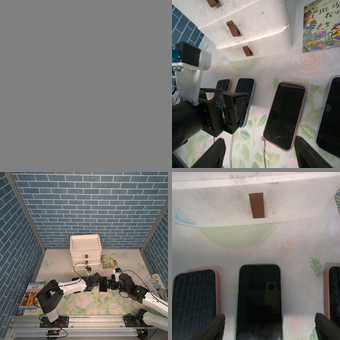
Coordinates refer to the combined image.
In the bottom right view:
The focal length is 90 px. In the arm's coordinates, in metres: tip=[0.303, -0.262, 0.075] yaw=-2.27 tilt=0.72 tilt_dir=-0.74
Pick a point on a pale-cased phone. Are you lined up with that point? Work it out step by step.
Pale-cased phone: at (259, 299)
Where the gripper would land, going straight down: (268, 305)
Offset right in the picture ≈ -0.015 m
Offset up in the picture ≈ 0.007 m
Picture right, in the arm's axes = (cos(yaw), sin(yaw)) = (cos(-2.27), sin(-2.27)) = (-0.644, -0.765)
Picture up, in the arm's axes = (-sin(yaw), cos(yaw)) = (0.765, -0.644)
Move = offset right × picture right + offset up × picture up = -0.015 × (-0.644, -0.765) + 0.007 × (0.765, -0.644) = (0.015, 0.007) m
Target = tip + move = (0.303, -0.262) + (0.015, 0.007) = (0.318, -0.255) m
Distance to move = √(0.015² + 0.007²) = 0.017 m
Lined up (within 0.02 m)? 0.017 < 0.02, so yes
